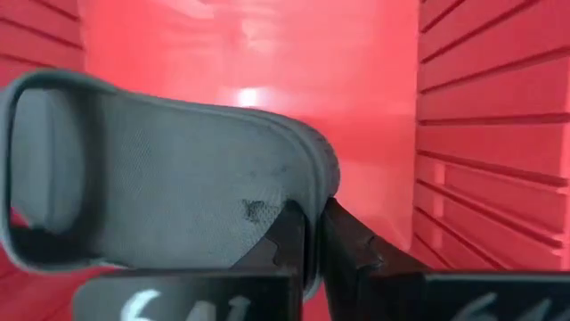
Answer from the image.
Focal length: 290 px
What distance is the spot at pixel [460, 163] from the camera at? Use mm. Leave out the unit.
247
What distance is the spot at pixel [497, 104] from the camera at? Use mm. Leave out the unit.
202
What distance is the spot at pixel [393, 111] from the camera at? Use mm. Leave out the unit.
326
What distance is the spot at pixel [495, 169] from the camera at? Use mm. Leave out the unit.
205
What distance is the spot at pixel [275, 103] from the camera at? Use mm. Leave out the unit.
337
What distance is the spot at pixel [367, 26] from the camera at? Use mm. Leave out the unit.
319
